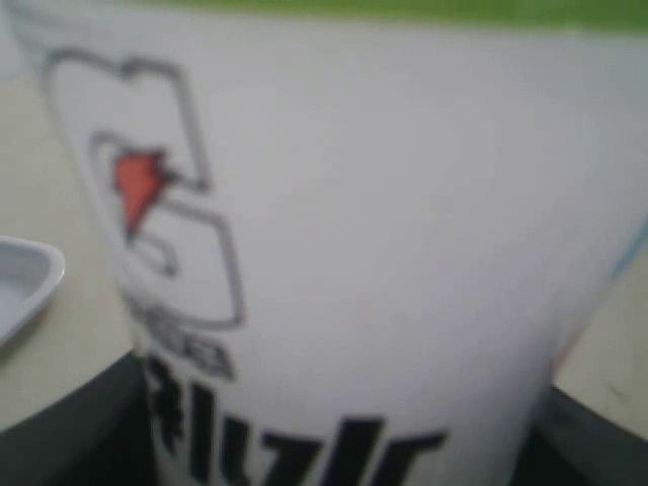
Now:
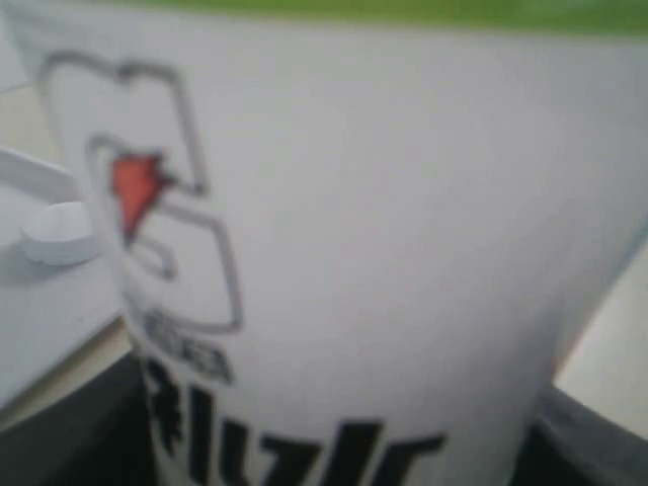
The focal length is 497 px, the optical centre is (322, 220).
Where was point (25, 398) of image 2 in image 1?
out of view
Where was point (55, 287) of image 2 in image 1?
out of view
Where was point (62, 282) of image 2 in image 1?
out of view
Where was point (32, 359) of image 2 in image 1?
out of view
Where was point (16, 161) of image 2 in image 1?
out of view
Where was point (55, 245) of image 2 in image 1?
out of view
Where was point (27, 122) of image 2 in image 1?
out of view
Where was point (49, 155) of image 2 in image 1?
out of view
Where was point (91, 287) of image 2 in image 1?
out of view
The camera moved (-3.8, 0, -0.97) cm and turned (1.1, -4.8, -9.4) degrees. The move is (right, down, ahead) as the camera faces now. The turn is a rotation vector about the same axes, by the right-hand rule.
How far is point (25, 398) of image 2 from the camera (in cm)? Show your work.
In image 1: out of view, so can't triangulate
Depth ≈ 18.7 cm
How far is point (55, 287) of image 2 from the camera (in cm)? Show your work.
In image 1: out of view, so can't triangulate
Depth ≈ 23.4 cm
